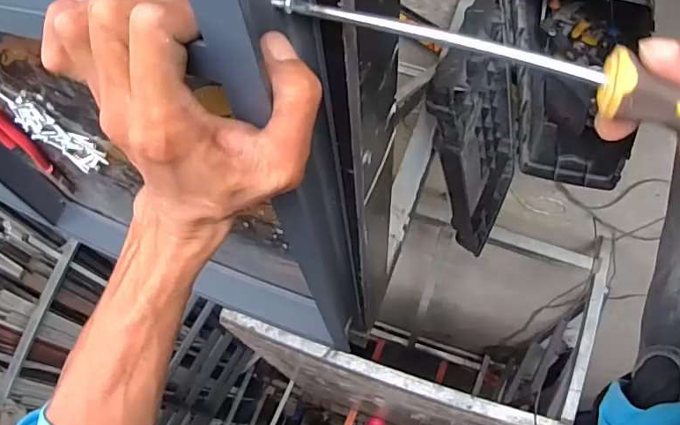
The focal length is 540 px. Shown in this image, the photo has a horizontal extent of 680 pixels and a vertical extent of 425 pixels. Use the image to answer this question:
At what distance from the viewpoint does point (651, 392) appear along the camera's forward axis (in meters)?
0.36

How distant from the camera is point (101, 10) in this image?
16.4 cm

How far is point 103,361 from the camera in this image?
26.3 centimetres

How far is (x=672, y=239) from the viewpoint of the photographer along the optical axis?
40.5 cm

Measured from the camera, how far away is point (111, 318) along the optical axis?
26.0cm

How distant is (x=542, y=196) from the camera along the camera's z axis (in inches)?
66.19

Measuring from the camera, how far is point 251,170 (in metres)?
0.20

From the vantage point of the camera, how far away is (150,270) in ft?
0.82

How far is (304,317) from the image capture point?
28.24 inches
